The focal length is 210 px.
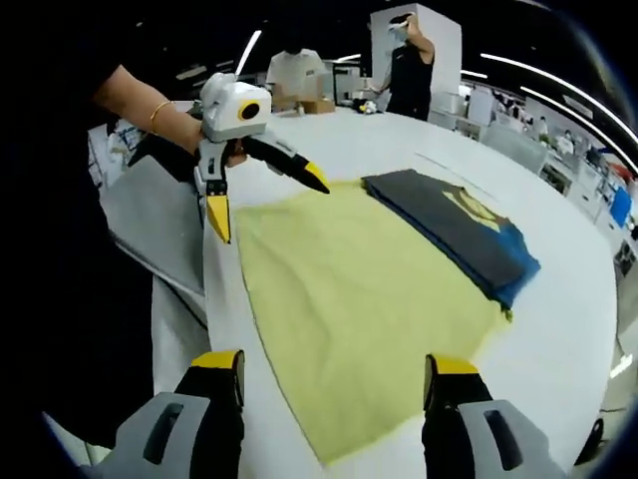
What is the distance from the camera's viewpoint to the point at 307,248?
0.879 ft

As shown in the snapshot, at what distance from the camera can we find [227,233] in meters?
0.181

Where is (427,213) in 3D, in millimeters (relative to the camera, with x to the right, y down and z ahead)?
(154, -68, 306)

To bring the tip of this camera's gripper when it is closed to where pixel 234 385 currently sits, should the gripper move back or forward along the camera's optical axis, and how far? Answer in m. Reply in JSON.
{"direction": "back", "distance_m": 0.056}

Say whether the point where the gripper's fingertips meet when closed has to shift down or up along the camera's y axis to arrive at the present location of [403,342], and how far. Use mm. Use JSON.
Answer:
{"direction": "down", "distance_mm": 25}

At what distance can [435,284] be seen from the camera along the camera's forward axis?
0.714 feet

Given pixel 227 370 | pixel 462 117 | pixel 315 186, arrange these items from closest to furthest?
1. pixel 227 370
2. pixel 315 186
3. pixel 462 117

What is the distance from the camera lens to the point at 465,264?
0.232 m

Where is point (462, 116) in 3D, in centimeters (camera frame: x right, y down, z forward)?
(165.2, -174.8, 183.0)

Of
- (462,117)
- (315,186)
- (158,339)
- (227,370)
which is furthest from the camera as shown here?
(462,117)

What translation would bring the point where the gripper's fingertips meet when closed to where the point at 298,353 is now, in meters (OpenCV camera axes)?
(-0.039, 0.032, 0.047)

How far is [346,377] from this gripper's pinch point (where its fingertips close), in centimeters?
5.6

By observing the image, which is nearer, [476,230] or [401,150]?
[476,230]

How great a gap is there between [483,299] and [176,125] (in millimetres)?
453

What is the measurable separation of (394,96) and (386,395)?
187.7cm

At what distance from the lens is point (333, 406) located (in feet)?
0.458

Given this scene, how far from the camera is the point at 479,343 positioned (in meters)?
0.161

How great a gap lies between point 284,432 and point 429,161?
0.626 meters

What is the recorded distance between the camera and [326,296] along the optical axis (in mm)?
217

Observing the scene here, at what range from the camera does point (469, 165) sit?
0.494 metres

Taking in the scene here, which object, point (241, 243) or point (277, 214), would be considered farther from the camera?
point (277, 214)

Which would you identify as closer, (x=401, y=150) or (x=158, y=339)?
(x=158, y=339)

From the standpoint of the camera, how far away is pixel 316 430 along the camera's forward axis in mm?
125

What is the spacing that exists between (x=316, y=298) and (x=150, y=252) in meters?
0.209

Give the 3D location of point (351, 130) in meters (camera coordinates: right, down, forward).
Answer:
(0.087, -0.510, 0.748)

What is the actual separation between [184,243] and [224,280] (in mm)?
132

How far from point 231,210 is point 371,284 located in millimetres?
285
